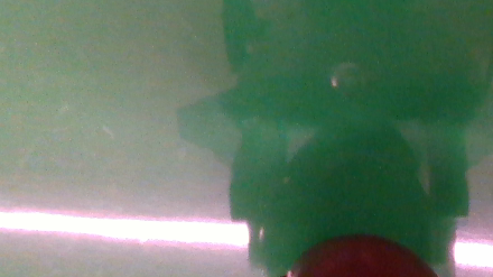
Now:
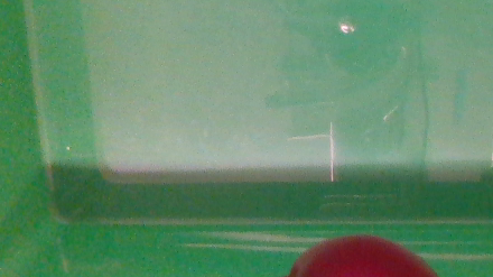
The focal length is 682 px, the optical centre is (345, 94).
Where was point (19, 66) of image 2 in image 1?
out of view
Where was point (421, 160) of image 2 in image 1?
out of view
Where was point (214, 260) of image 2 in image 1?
out of view
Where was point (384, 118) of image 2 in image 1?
hidden
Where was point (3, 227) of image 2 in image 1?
out of view
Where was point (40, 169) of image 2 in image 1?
out of view
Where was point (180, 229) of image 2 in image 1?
out of view
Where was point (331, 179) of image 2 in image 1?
out of view
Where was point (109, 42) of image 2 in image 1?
out of view
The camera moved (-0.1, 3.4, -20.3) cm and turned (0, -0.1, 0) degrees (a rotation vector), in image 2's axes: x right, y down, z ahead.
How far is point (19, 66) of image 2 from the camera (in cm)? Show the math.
Match in image 1: out of view, so can't triangulate
Depth by eye ≈ 36.4 cm
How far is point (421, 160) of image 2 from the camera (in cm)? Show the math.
Match in image 1: out of view, so can't triangulate
Depth by eye ≈ 38.5 cm
